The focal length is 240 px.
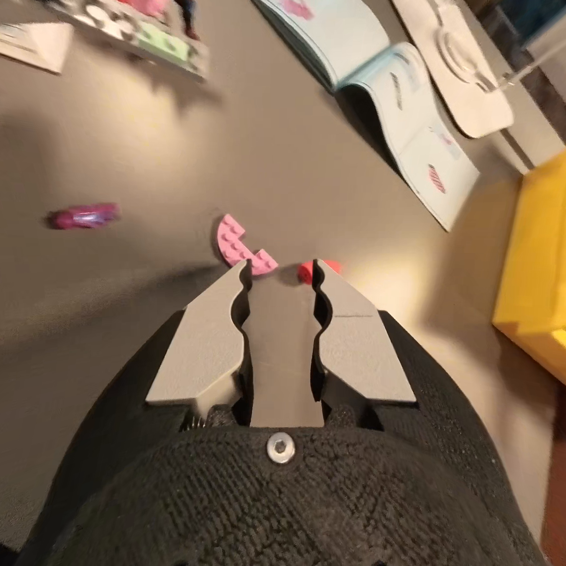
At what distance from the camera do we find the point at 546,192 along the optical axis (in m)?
0.290

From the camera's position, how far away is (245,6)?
204 millimetres

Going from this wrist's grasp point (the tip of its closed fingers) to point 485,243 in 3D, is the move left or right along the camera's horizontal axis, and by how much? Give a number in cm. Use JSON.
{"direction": "right", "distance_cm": 23.5}

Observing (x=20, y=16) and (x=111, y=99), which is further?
(x=111, y=99)

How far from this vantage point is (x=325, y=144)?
0.209 metres

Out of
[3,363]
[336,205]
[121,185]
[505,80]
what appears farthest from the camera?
[505,80]

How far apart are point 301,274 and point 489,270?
24.0 cm

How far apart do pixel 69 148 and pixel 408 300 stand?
0.853 ft

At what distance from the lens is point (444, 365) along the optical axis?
0.213m

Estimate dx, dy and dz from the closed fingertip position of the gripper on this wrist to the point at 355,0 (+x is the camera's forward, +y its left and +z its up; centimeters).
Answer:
(10.0, -7.8, 28.7)

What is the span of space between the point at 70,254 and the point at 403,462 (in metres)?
0.164

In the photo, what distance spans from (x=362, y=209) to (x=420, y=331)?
0.119m

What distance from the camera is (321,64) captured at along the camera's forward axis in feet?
0.699

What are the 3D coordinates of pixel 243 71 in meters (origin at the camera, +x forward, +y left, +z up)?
(0.190, 0.032, 0.169)

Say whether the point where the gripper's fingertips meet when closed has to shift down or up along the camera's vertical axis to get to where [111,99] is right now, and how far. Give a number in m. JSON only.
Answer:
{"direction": "up", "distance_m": 0.100}

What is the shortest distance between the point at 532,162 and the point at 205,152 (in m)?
0.494

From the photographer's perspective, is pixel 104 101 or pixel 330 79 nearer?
pixel 104 101

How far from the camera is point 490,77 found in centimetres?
36.2

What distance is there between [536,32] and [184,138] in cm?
420.8

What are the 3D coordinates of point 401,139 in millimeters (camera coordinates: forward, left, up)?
(238, -119, 144)

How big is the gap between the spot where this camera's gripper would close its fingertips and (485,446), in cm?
12.1

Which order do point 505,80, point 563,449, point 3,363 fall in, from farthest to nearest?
point 505,80, point 563,449, point 3,363

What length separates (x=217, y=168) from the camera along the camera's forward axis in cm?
16.6

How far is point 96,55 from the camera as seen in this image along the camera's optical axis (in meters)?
0.149

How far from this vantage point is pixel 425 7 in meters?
0.323

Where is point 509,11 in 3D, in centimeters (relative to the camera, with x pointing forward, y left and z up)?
(247.4, -236.3, 283.0)

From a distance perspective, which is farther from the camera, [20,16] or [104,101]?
[104,101]
